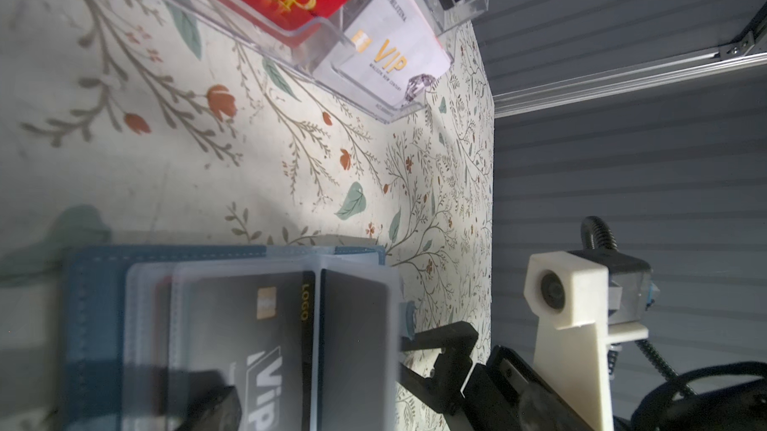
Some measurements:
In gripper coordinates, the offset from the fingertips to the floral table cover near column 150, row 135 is 7.0 cm to the left, 7.5 cm up and 3.2 cm forward.
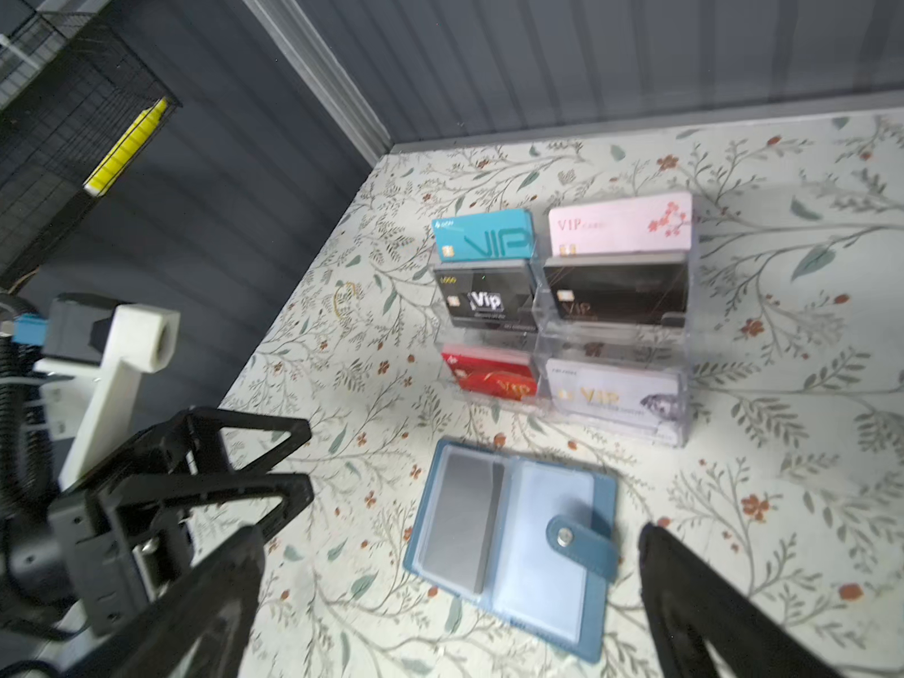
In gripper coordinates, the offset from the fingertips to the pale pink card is 11.5 cm to the right, 3.6 cm up and 17.8 cm forward.
